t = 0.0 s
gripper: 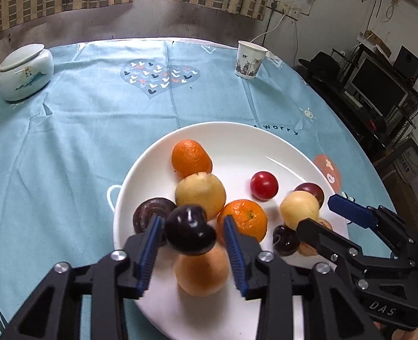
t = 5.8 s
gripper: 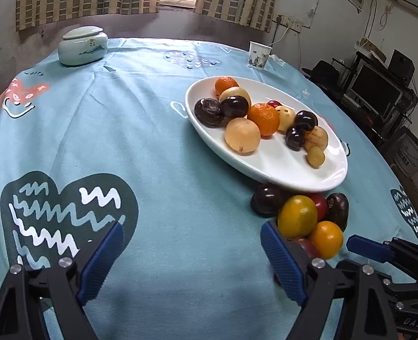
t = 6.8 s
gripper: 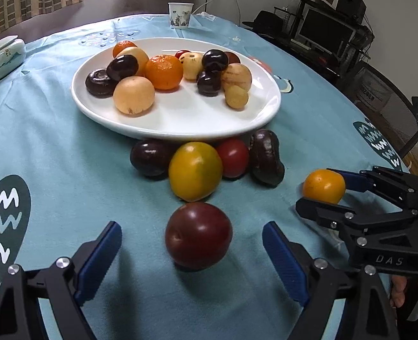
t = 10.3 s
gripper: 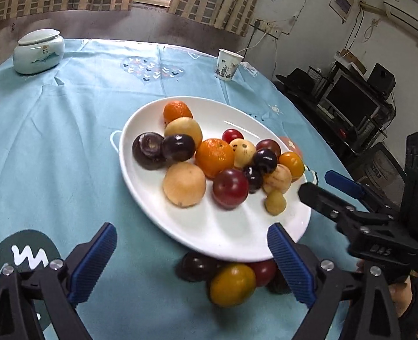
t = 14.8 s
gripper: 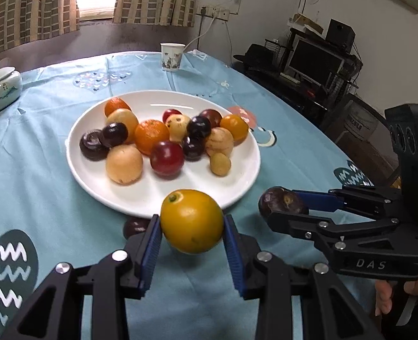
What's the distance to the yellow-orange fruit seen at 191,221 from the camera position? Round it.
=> 11 cm
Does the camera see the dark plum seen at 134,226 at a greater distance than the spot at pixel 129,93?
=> nope
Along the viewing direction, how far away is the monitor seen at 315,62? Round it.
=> 116 cm
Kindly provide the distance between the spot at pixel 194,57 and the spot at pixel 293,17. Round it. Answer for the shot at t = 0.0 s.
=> 99 cm
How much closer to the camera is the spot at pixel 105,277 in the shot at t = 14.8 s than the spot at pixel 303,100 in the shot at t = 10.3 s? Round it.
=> 103 cm
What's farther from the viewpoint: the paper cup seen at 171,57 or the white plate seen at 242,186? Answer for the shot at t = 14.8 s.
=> the paper cup
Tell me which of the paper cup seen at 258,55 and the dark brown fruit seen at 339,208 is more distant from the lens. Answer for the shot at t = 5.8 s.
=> the paper cup
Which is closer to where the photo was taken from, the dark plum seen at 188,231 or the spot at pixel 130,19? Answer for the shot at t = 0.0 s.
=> the dark plum seen at 188,231
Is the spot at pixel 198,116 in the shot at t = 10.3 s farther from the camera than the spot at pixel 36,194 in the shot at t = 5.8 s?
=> yep
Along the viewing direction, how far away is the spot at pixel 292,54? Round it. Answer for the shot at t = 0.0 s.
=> 106 cm
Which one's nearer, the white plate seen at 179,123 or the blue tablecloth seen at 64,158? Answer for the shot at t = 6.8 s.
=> the blue tablecloth
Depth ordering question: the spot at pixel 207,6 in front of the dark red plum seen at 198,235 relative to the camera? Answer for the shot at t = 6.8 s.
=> nope
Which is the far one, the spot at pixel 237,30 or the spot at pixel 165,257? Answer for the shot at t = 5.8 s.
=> the spot at pixel 237,30
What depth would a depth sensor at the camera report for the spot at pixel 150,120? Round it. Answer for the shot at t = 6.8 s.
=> 18 cm
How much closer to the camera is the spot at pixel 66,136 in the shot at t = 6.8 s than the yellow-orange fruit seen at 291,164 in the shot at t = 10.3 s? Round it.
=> 10 cm
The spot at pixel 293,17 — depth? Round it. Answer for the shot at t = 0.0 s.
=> 86 cm
